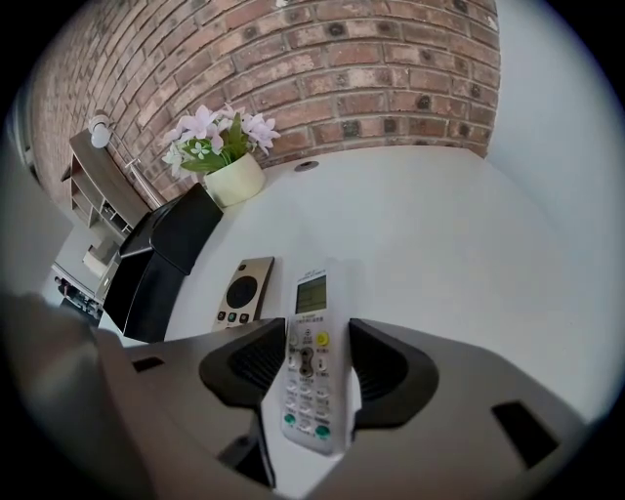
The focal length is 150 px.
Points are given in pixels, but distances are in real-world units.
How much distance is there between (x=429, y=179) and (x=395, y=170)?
0.07 metres

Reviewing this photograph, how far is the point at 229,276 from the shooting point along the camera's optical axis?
0.17 m

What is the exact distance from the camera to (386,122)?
273 millimetres

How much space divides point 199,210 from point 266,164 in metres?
0.25

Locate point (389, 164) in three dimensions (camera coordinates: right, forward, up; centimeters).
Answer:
(14.8, 25.7, 17.3)

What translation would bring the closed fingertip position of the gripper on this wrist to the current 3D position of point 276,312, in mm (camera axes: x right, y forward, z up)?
(-31, 26, -8)

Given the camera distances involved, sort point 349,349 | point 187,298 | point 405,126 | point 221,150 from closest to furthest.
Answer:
point 349,349, point 187,298, point 221,150, point 405,126

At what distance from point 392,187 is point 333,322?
22.1 cm

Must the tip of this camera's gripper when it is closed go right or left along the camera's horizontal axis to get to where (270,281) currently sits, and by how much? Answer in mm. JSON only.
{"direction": "left", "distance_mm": 43}

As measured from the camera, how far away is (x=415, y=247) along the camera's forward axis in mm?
144

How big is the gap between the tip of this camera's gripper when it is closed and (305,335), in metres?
0.01

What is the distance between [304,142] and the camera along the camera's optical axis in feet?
1.09

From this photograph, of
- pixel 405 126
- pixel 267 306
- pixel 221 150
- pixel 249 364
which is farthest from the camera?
pixel 405 126

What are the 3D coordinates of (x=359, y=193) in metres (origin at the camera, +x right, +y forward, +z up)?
(0.067, 0.215, 0.086)

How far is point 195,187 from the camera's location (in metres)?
0.20

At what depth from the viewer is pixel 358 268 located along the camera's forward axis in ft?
0.48

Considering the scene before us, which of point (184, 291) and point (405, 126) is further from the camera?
point (405, 126)

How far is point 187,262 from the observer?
18.9cm

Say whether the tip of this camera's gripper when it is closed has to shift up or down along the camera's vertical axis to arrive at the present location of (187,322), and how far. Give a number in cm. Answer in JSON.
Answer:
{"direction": "down", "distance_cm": 4.1}

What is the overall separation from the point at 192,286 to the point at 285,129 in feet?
1.29

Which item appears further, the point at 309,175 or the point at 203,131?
the point at 309,175

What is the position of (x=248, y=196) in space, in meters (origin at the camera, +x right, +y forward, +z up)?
(-0.141, 0.282, 0.110)

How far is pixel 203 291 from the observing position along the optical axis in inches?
6.45

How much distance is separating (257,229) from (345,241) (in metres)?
0.13

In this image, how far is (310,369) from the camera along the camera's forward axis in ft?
0.26

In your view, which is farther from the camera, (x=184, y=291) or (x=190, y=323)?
(x=184, y=291)

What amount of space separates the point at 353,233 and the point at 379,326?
11.4cm
